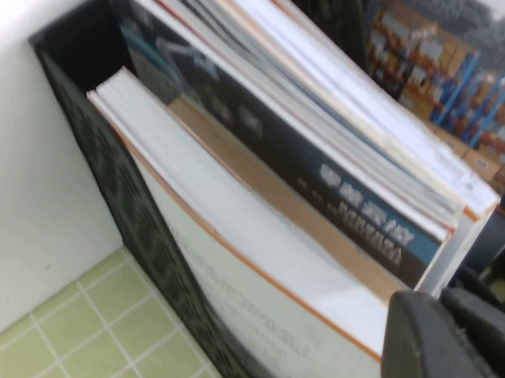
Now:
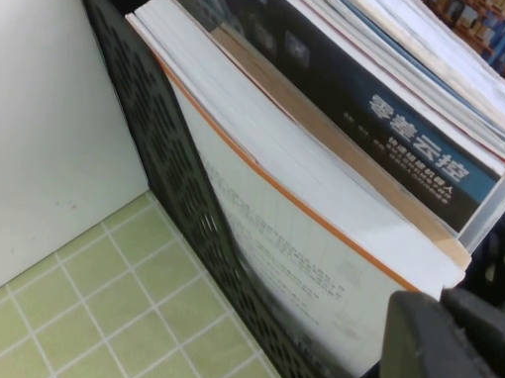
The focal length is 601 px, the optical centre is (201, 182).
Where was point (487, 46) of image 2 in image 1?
[438, 102]
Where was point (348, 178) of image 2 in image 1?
[302, 244]
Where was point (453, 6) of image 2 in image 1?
[402, 67]
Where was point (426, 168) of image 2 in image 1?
[376, 231]
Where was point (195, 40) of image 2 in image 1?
[155, 115]
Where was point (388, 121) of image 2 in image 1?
[338, 188]
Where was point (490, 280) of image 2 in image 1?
hidden
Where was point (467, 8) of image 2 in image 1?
[416, 68]
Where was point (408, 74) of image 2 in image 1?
[351, 146]
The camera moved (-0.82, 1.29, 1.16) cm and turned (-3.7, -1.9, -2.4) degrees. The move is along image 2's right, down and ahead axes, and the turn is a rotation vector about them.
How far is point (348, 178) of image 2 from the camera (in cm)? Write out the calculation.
Same point in image 1: (302, 244)
Lens distortion: small
Without the rotation = (302, 244) rotated by (3.7, 1.9, 2.4) degrees = (320, 210)
Shift in y = 210 - 178 = 32 px
Pixels from centre = 210 - 182 = 28 px
Depth = (focal length × move down - pixels from centre × move ahead) / shift = (601 × 1.29 - 28 × 1.16) / 32 = (775.29 - 32.48) / 32 = 742.81 / 32 = 23.2 cm
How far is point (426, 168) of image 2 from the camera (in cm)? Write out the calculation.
Same point in image 1: (376, 231)
Lens distortion: small
Without the rotation = (376, 231) rotated by (3.7, 1.9, 2.4) degrees = (396, 200)
Shift in y = 200 - 168 = 32 px
Pixels from centre = 200 - 182 = 18 px
Depth = (focal length × move down - pixels from centre × move ahead) / shift = (601 × 1.29 - 18 × 1.16) / 32 = (775.29 - 20.88) / 32 = 754.41 / 32 = 23.6 cm
